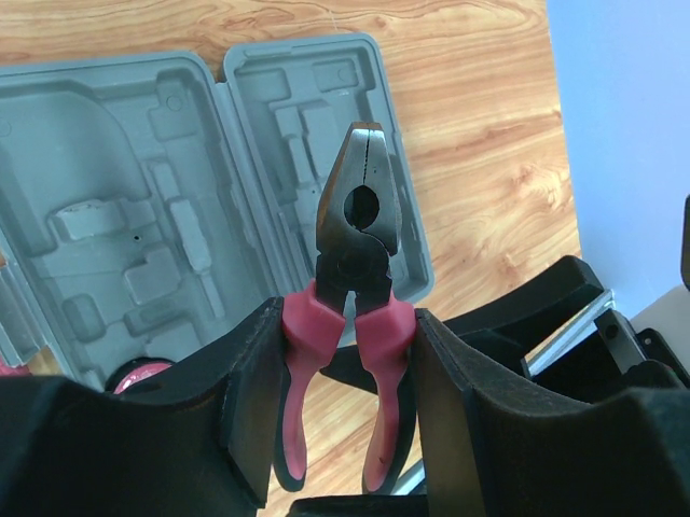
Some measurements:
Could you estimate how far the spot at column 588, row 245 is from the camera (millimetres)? 594 mm
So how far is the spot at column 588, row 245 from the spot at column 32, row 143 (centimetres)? 63.0 cm
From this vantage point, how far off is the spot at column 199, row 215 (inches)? 9.8 in
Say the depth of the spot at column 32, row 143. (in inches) 7.9 in
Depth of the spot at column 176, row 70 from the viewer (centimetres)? 22.7 cm
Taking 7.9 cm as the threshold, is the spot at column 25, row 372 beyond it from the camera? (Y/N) Y
